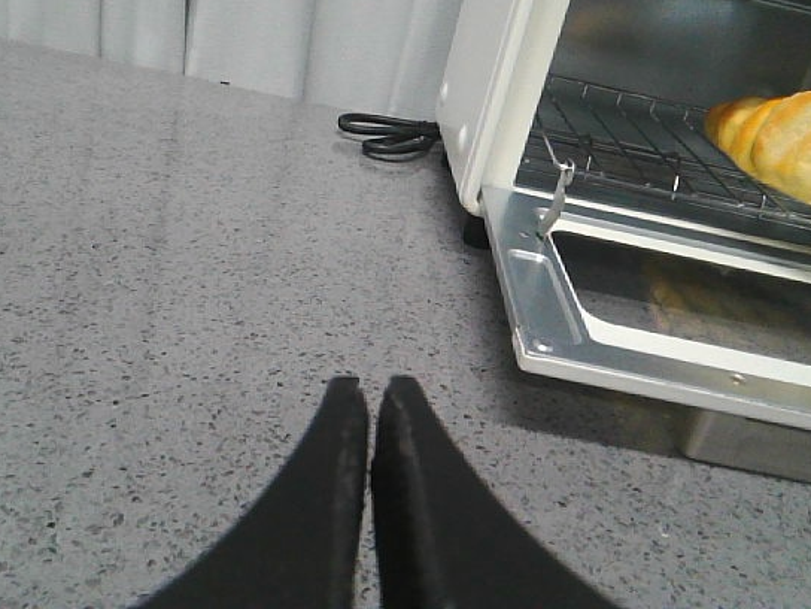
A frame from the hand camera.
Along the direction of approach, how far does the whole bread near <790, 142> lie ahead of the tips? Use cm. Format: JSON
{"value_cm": 26.6}
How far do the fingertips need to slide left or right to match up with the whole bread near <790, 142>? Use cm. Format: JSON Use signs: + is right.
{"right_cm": 21.4}
